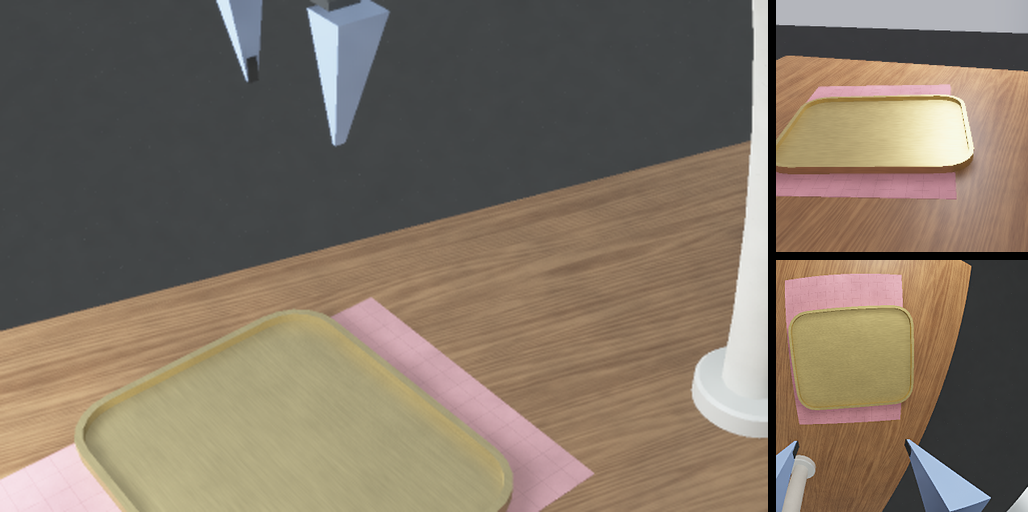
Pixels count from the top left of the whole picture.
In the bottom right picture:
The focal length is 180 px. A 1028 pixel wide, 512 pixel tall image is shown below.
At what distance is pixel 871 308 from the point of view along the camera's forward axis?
38.6 centimetres

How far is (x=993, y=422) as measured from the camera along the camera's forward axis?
6.405ft

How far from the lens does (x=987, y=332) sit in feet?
5.141

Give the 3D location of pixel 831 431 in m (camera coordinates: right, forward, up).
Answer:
(-0.191, 0.463, -0.128)

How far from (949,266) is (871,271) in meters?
0.216

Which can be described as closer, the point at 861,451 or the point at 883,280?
the point at 883,280

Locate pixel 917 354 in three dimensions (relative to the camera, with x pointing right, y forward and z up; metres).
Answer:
(0.042, 0.465, 0.081)

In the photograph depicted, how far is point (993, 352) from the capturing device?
1.650 metres

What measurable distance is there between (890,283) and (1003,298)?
167.5 cm

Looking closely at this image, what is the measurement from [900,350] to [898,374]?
5.9 cm

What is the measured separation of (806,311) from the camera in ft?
1.127

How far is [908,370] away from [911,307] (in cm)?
15.9

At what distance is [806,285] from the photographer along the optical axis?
13.13 inches

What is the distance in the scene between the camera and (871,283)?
0.378 metres

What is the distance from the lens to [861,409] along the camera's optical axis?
0.467 meters

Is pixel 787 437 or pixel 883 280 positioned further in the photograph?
pixel 787 437

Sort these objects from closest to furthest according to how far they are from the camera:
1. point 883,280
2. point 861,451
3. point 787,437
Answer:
1. point 883,280
2. point 787,437
3. point 861,451
